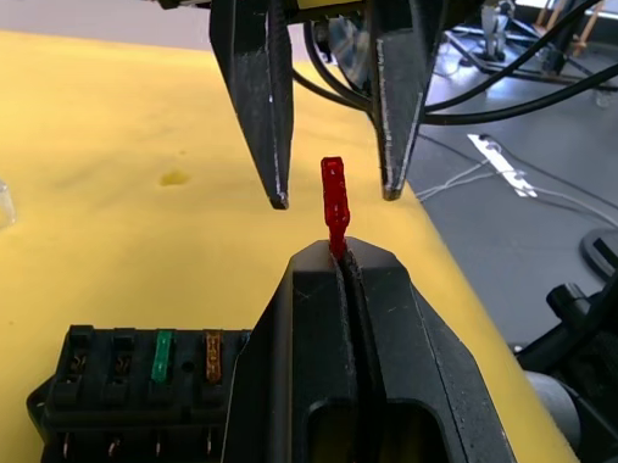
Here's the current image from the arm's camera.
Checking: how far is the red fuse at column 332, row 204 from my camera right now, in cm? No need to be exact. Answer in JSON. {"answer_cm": 9}
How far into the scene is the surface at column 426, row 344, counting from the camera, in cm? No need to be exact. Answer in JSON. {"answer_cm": 7}
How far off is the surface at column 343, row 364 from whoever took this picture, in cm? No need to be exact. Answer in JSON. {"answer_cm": 6}
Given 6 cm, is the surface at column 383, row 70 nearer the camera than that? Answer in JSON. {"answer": false}
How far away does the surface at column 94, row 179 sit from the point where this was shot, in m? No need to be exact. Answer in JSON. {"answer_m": 0.28}
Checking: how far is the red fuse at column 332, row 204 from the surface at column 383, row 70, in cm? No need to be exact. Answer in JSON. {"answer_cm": 3}
